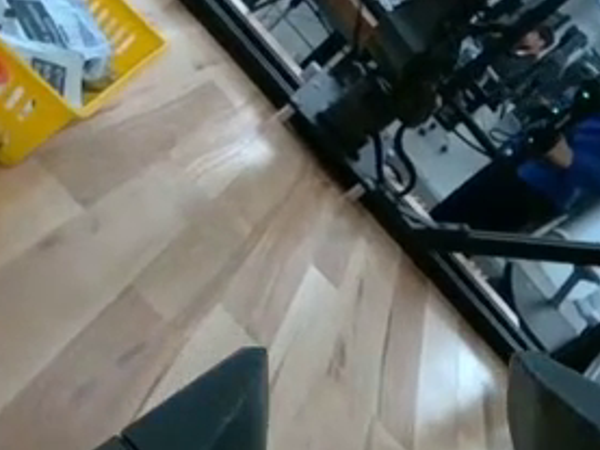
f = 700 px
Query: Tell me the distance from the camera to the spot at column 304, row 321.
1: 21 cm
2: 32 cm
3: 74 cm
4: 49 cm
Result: 4
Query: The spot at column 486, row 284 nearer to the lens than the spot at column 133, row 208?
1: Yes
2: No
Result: 2
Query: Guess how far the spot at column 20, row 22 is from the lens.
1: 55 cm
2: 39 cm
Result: 2
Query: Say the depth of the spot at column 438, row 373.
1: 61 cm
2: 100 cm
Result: 1
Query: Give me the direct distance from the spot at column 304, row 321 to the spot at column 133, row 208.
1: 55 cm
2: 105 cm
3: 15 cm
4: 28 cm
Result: 3
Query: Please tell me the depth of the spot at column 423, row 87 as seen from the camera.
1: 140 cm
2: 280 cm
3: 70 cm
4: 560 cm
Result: 3
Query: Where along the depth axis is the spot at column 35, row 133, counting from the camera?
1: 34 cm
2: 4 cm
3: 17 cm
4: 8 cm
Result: 1
